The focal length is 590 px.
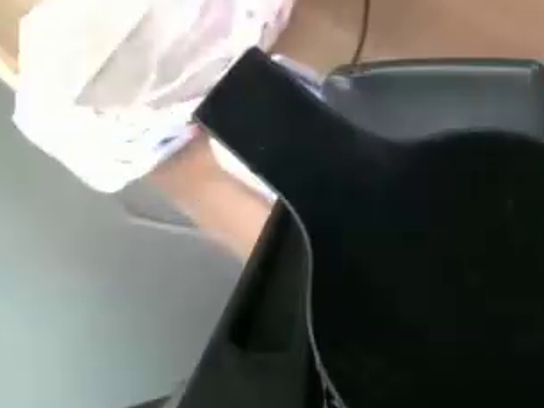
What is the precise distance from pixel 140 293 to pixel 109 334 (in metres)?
0.108

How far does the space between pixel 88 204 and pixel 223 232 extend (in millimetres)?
1054

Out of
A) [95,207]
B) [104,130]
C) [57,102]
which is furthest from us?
[95,207]

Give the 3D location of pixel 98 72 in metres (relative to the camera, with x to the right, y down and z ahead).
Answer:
(-0.198, -0.155, 0.724)

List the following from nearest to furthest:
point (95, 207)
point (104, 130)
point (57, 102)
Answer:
1. point (104, 130)
2. point (57, 102)
3. point (95, 207)

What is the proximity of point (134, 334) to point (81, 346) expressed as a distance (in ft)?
0.397

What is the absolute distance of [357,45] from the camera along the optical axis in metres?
0.680

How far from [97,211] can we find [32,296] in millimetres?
247

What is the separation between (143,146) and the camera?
0.606m

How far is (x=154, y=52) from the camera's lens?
712 mm

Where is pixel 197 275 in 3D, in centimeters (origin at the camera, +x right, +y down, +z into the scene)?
(-16.6, 16.6, 139.7)

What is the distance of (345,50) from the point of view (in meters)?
0.679

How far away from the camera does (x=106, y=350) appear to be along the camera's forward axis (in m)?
1.352

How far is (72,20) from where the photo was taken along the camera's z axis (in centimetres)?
69.8

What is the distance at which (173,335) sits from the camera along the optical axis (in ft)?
4.374

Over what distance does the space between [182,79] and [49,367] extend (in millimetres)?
927

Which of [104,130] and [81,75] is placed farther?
[81,75]

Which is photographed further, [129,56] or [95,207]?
[95,207]

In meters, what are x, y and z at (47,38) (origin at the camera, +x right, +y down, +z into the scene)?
(-0.239, -0.180, 0.679)

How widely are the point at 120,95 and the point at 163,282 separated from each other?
0.772 meters

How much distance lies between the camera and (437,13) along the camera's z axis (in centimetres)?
68.1

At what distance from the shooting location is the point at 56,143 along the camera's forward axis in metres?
0.590
